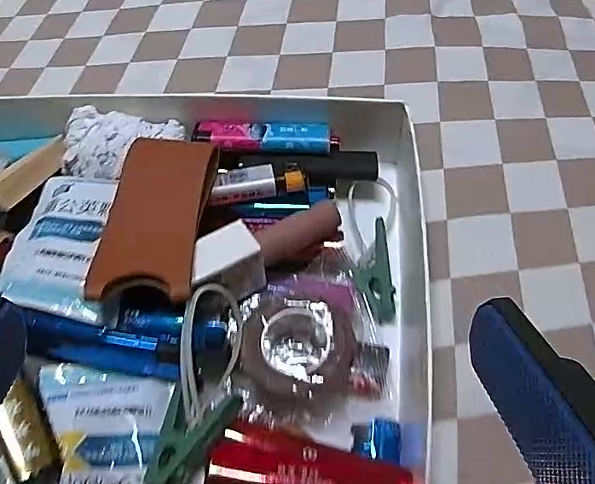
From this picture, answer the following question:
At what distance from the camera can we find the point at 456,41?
372 mm

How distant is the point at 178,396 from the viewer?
212 mm

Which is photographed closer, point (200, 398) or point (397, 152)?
point (200, 398)

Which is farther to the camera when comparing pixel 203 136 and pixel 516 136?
pixel 516 136

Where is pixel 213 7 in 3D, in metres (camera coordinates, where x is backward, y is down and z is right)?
(-0.407, -0.196, -0.069)

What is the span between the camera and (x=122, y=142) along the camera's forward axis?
0.281 metres

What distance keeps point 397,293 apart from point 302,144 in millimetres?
96

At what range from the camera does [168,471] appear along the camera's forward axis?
0.610 feet

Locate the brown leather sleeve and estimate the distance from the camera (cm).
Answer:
(157, 218), 23.7 cm

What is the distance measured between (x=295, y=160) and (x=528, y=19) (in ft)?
0.852

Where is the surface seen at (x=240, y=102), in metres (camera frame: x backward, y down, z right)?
(-0.290, -0.079, -0.032)

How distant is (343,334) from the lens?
0.223 meters

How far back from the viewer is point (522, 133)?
32.4 centimetres

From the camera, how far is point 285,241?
24.6 centimetres

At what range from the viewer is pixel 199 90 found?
14.05 inches

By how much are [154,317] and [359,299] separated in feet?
0.302

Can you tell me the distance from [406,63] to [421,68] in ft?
0.039

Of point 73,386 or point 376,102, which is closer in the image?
point 73,386
